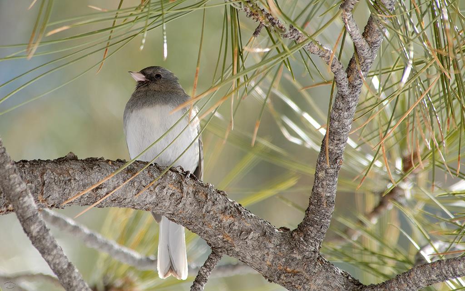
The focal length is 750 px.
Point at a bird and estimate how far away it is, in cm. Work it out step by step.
Pixel: (147, 131)
Edge pixels: (155, 66), (179, 278)
Apparent size = √((179 - 155)² + (278 - 66)²) = 213 px
Physical size ≈ 16.4 cm
Distance from the camera = focal length × physical size / apparent size = 750 × 16.4 / 213 = 57.7 cm
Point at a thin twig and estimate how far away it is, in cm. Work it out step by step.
Pixel: (123, 250)
Edge pixels: (43, 216), (253, 272)
Apparent size = √((253 - 43)² + (272 - 216)²) = 217 px
Physical size ≈ 14.7 cm
Distance from the camera = focal length × physical size / apparent size = 750 × 14.7 / 217 = 50.8 cm
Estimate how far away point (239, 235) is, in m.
0.443
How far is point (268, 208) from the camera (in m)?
0.810
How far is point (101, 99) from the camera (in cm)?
73.4
